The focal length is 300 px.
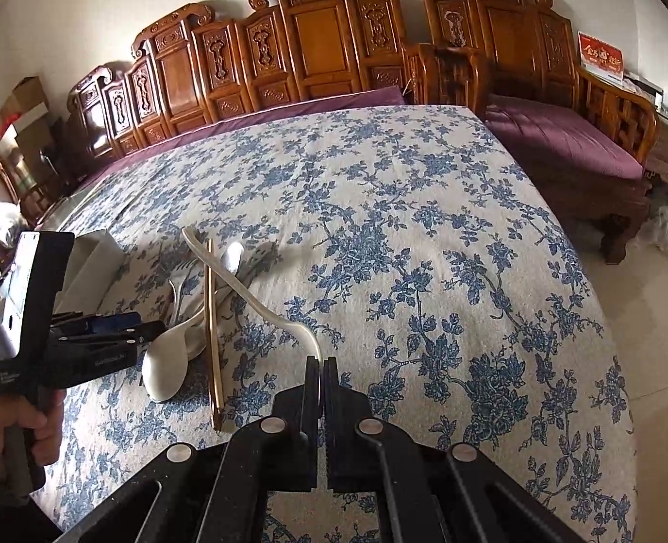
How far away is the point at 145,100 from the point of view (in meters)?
1.171

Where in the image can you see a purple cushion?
(560, 145)

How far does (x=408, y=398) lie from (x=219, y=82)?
1.458 meters

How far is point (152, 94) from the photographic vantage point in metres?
1.151

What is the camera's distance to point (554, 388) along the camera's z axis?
0.527 ft

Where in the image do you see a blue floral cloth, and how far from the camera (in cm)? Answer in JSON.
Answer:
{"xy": [420, 237], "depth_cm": 28.5}

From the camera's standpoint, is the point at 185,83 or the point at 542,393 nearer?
the point at 542,393

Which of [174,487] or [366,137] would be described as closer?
[174,487]

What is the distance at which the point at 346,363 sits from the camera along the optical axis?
0.209 meters

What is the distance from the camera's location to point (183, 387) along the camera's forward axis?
21.3 centimetres

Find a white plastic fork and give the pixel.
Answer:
[245, 293]

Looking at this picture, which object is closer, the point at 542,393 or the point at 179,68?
the point at 542,393

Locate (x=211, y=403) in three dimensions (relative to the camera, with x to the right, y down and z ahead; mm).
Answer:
(-91, 98, 194)

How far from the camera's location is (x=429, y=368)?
19.5cm

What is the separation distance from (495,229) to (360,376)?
206 millimetres

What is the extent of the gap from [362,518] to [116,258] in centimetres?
42.4

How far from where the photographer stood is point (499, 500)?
4.8cm

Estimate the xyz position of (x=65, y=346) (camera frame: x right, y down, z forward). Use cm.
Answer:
(-17.3, 4.4, 13.0)

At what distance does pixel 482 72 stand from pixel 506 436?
738 mm

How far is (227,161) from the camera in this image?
51.0cm
